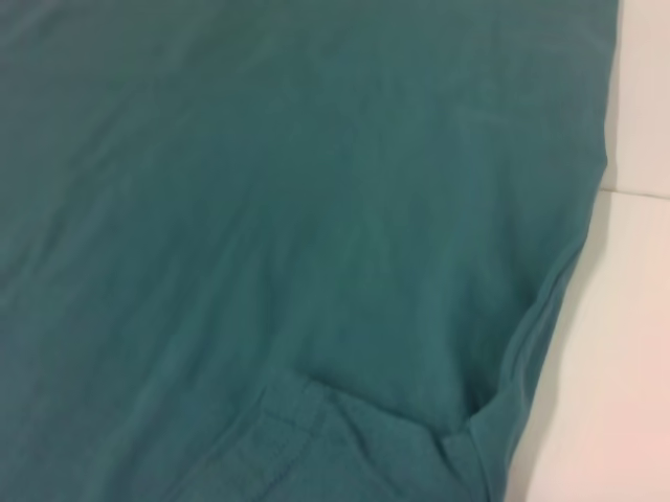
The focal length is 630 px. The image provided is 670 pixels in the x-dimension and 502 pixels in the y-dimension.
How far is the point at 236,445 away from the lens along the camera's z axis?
223mm

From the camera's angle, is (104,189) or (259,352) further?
(104,189)

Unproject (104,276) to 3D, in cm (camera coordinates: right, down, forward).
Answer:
(-10.5, 1.1, 28.2)

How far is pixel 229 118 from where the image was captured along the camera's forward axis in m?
0.351

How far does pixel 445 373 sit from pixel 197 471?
0.094 m

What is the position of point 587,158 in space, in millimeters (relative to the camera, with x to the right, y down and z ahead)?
(118, -45, 307)

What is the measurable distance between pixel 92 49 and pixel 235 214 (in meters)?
0.191

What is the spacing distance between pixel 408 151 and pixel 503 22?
13.3 cm

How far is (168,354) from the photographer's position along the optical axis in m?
0.251

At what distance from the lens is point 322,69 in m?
0.376

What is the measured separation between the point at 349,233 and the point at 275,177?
5.5 centimetres

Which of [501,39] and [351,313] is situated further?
[501,39]

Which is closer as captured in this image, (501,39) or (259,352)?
(259,352)

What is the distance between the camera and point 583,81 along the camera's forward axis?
34.5cm

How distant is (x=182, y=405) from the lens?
0.235 metres

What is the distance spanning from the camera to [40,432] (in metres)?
0.233

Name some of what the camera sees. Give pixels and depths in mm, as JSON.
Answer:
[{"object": "shirt", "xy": [263, 209], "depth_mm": 302}]

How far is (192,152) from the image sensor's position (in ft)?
1.097
